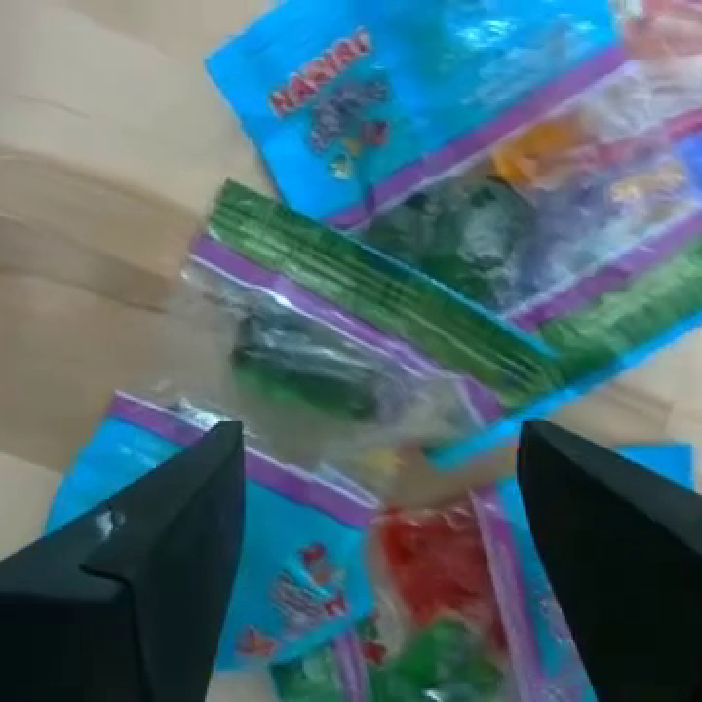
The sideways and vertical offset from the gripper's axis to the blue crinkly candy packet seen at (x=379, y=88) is 0.003 m left and 0.059 m up.
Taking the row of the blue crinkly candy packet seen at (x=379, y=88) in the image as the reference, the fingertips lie below it.
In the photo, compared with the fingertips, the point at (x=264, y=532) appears lower.
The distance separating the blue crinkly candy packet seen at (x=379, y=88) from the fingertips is 0.068 m.
